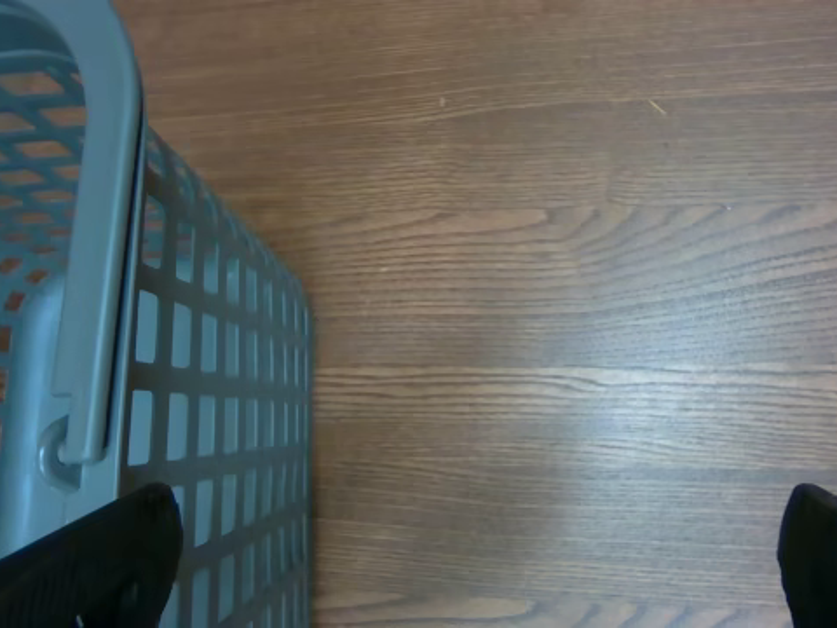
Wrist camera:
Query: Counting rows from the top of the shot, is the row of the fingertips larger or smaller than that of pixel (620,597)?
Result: The row number is smaller for the fingertips.
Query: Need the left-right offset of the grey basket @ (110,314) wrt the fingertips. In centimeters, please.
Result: Looks like 10.0 centimeters left.
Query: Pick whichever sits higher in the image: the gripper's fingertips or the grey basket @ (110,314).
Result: In the image, the grey basket @ (110,314) appears higher than the gripper's fingertips.
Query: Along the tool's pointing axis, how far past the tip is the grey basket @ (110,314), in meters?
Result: 0.070 meters in the pointing direction.
